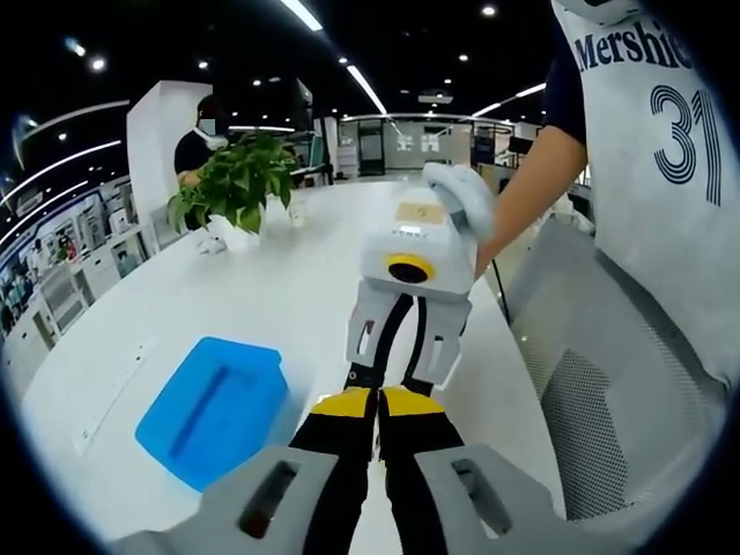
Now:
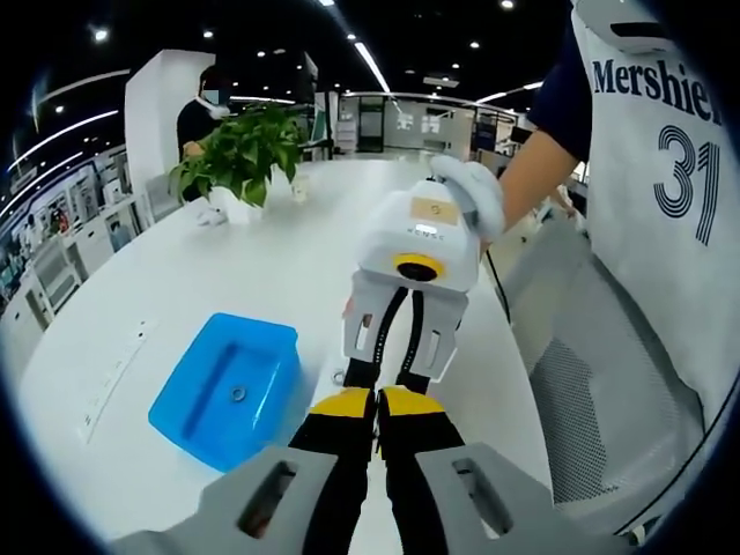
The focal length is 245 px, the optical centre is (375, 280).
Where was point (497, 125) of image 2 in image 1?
[495, 137]
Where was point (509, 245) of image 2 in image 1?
[514, 255]
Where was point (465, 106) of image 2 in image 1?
[462, 122]
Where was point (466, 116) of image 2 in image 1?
[464, 131]
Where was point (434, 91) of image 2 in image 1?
[430, 109]
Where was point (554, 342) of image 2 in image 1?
[567, 353]
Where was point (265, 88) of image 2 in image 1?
[264, 117]
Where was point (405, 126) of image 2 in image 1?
[405, 147]
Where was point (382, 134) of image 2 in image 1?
[382, 157]
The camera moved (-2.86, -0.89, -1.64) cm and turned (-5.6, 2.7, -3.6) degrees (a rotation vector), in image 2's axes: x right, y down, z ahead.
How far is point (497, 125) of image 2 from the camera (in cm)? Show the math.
In image 1: (495, 137)
Lens distortion: too large to triangulate
Depth ≈ 485.9 cm
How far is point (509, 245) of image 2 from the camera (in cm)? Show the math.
In image 1: (514, 255)
Lens distortion: too large to triangulate
Depth ≈ 235.6 cm
